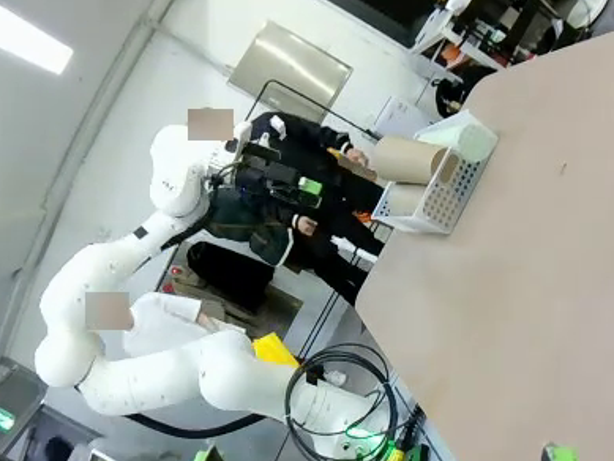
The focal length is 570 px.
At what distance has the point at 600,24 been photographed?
263.3cm

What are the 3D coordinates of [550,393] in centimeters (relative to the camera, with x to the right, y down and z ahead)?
(22.0, 14.7, 47.3)

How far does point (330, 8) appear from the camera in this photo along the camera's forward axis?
4098mm

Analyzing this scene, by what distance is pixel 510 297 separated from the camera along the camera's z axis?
0.630 m

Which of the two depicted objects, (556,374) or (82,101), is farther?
(82,101)

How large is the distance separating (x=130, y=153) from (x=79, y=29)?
121.0cm

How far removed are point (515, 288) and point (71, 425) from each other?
430.6 cm

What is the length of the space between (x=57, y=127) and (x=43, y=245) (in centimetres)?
105.6

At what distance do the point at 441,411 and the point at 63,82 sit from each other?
342.2 cm

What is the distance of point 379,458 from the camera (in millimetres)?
974

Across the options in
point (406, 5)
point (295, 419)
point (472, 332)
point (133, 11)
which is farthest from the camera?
point (406, 5)

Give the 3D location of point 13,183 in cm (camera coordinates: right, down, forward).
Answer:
(-188.4, -33.3, 335.0)

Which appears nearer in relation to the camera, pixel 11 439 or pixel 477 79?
pixel 477 79

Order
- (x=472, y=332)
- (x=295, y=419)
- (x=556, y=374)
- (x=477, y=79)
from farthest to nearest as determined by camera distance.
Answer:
(x=477, y=79), (x=295, y=419), (x=472, y=332), (x=556, y=374)

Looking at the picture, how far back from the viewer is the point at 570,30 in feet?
9.103

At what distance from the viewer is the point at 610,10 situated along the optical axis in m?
2.581

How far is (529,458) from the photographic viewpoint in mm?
450

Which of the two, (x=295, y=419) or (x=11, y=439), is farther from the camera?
(x=11, y=439)

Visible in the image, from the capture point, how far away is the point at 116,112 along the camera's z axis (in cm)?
416.8

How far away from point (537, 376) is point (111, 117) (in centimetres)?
417.4

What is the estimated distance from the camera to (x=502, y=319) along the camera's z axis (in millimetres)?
625

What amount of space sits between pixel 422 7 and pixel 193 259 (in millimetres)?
2539

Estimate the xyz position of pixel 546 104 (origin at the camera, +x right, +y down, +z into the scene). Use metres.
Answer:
(0.358, -0.198, 0.805)
